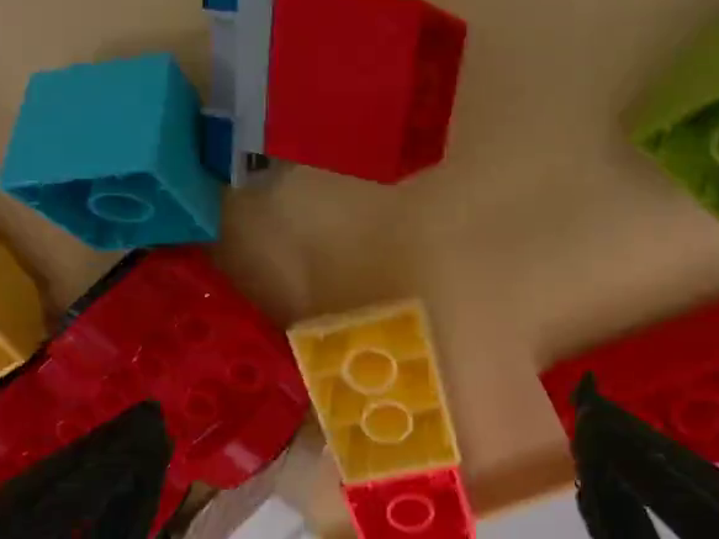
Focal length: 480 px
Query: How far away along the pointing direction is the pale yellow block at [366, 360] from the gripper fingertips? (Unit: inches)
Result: About 0.9 inches.
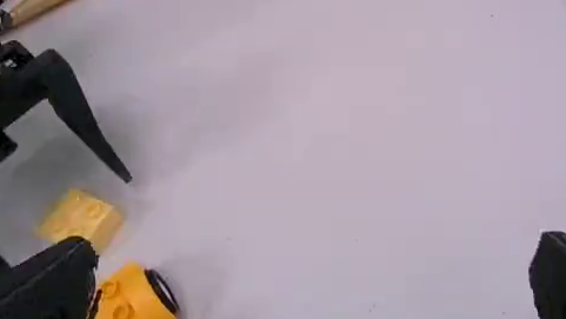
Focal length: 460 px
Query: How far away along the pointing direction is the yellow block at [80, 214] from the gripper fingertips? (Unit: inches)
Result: About 5.6 inches.
